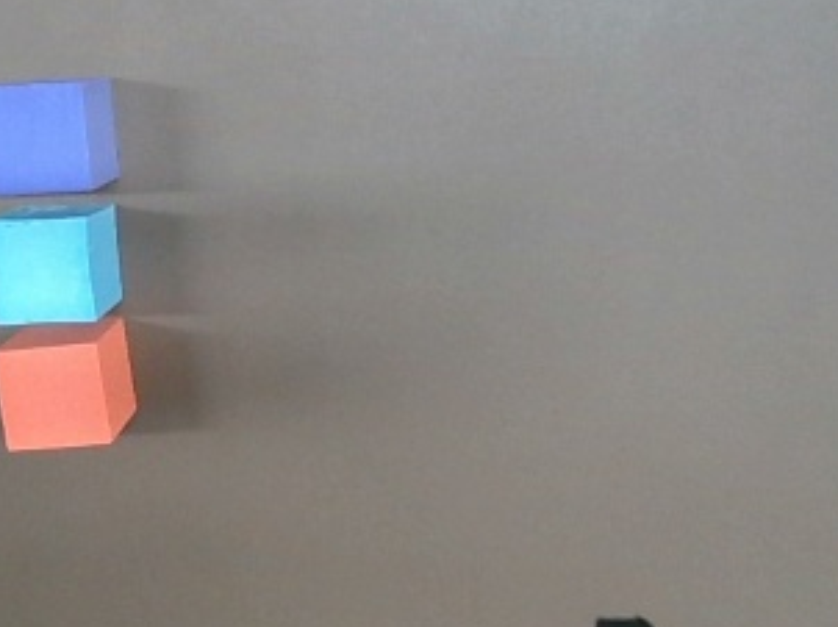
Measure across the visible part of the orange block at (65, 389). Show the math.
True size ≈ 6.9 cm
Edge pixels: (57, 326), (72, 445)
Size in pixels = √((72 - 57)² + (445 - 326)²) = 120 px
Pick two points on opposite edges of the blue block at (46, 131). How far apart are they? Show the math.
True size ≈ 5.9 cm
Edge pixels: (42, 81), (51, 192)
Size in pixels = √((51 - 42)² + (192 - 81)²) = 111 px
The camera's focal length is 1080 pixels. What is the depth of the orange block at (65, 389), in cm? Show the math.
Distance from the camera = focal length · true size / size in pixels = 1080 · 6.9 / 120 = 62.1 cm
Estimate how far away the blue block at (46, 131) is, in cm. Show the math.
Distance from the camera = focal length · true size / size in pixels = 1080 · 5.9 / 111 = 57.4 cm
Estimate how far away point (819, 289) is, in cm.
63.7
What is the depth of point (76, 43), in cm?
63.0
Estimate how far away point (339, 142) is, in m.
0.635
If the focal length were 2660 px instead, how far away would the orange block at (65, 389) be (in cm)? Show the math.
Distance from the camera = focal length · true size / size in pixels = 2660 · 6.9 / 120 = 152.9 cm
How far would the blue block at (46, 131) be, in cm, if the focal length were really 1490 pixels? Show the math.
Distance from the camera = focal length · true size / size in pixels = 1490 · 5.9 / 111 = 79.2 cm
